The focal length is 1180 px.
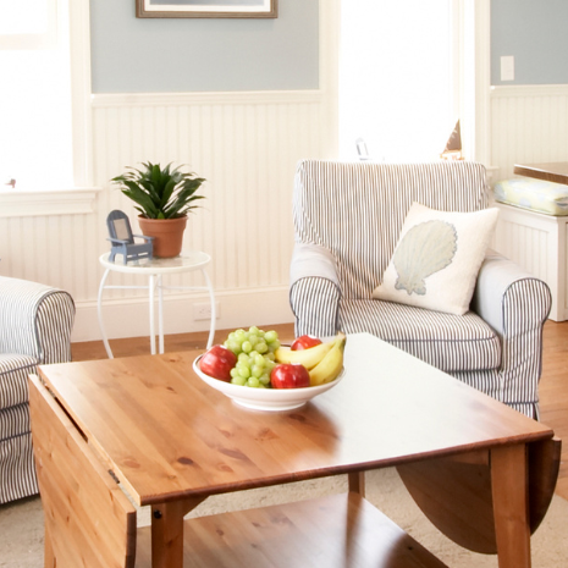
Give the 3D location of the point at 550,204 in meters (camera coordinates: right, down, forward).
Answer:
(1.18, -0.35, 5.24)

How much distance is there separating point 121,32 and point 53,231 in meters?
0.88

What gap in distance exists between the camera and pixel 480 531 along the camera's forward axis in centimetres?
245

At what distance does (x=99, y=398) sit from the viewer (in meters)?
2.55

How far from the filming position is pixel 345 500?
9.34ft

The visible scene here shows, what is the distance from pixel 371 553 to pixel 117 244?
1821 millimetres

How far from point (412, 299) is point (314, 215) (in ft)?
1.56

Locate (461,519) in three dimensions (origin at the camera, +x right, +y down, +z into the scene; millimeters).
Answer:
(379, 504, 2524)

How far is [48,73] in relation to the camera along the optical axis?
16.2ft

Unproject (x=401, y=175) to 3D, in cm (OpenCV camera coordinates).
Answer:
(41, -38, 413)

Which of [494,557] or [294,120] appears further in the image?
[294,120]

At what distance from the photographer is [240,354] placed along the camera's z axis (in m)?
2.54

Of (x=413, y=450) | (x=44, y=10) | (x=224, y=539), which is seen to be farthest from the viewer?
(x=44, y=10)

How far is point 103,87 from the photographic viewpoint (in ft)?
16.2

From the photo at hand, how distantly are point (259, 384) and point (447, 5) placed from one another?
361cm

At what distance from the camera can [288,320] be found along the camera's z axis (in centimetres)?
538

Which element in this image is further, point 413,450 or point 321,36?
point 321,36

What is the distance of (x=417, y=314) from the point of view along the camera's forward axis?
3.65 meters

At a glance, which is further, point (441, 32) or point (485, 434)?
point (441, 32)

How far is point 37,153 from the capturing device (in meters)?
4.96

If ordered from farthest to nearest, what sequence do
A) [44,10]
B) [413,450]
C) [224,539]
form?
[44,10]
[224,539]
[413,450]

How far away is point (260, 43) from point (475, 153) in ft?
4.04

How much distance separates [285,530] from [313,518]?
0.31 ft
